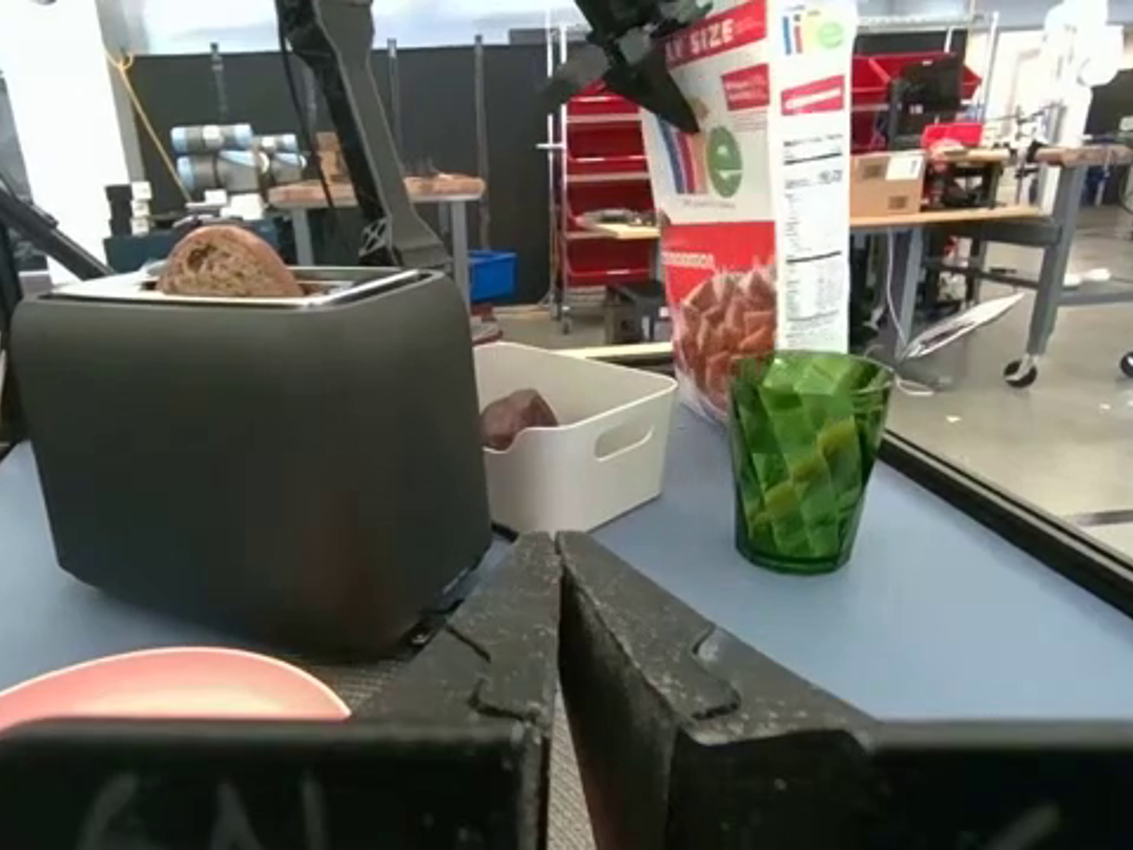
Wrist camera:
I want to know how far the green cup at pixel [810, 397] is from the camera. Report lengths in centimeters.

The green cup at pixel [810, 397] sits about 38.8 cm away.

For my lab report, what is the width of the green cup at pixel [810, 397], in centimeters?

That'd be about 7.2 cm.

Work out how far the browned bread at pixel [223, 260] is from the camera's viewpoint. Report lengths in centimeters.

Somewhere near 35.5 cm.

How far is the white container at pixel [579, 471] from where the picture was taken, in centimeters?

Depth: 45.9 cm.

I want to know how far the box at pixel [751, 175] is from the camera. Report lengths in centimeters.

Looks like 52.0 cm.

